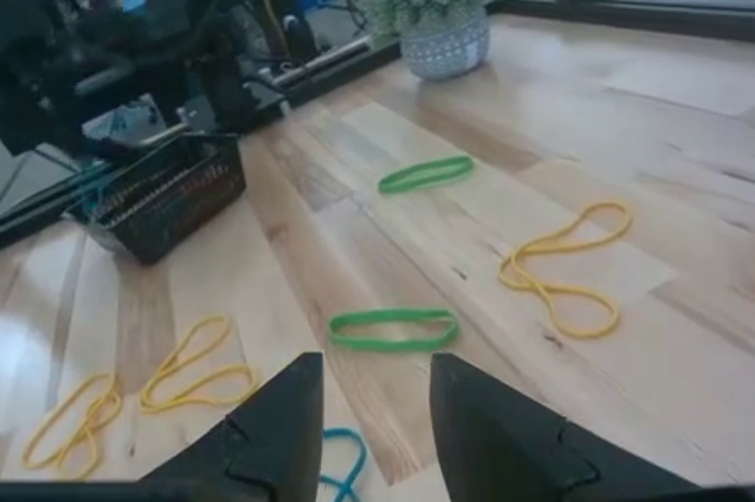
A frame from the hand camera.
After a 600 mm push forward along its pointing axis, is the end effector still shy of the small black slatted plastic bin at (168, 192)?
no
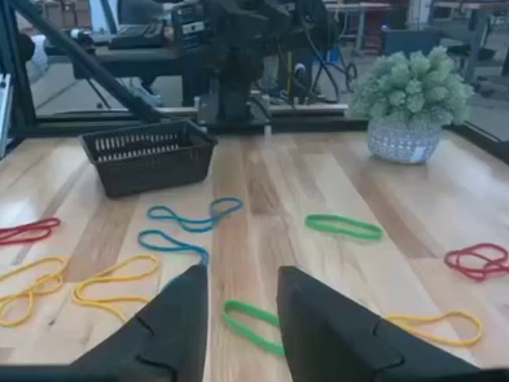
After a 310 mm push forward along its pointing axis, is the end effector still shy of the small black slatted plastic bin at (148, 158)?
yes
